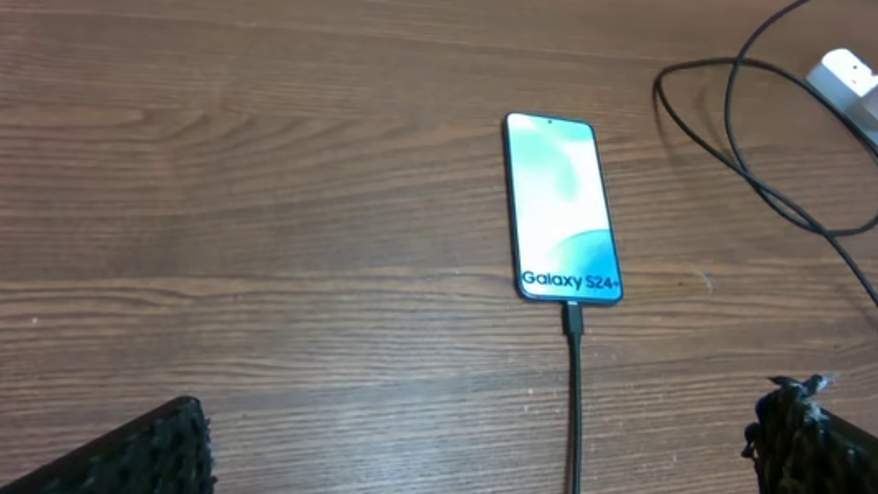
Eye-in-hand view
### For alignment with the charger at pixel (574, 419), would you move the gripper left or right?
right

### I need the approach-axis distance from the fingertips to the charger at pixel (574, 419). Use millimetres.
171 millimetres

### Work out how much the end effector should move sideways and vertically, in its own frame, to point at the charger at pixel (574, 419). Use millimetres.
right by 65 millimetres, then down by 169 millimetres

